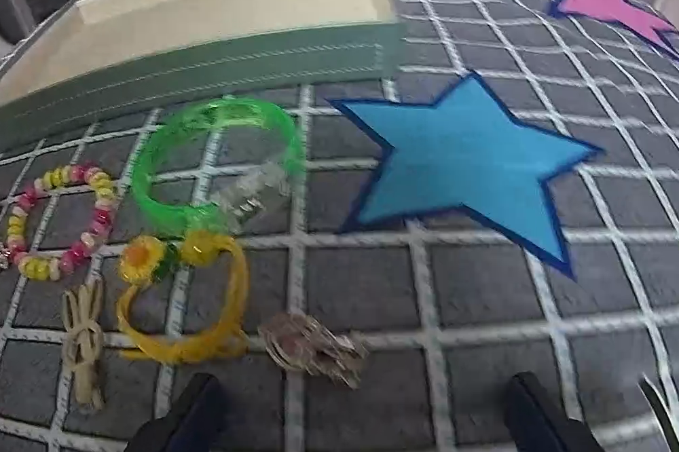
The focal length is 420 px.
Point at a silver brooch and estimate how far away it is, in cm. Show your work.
Location: (316, 346)
Edge pixels: (258, 332), (364, 361)
Size in pixels = √((364 - 258)² + (361 - 332)²) = 110 px
Physical size ≈ 3.5 cm
Depth = focal length · physical size / size in pixels = 420 · 3.5 / 110 = 13.4 cm
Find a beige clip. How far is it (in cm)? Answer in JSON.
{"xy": [85, 343], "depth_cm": 12.4}
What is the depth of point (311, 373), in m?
0.123
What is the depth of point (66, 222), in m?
0.157
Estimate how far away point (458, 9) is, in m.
0.266
